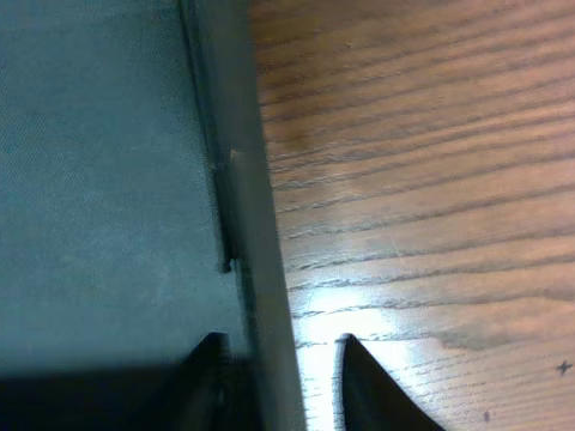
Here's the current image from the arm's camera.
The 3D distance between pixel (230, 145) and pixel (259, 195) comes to 0.020 metres.
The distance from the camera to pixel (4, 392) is 0.166 metres.
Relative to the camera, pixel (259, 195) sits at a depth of 0.138 metres.
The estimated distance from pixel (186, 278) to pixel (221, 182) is 0.040 metres.
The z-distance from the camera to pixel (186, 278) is 0.147 metres.
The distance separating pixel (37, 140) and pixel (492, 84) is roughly 0.155 metres.
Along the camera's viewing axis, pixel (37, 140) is 0.131 metres out.
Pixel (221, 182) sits 0.136 metres from the camera.
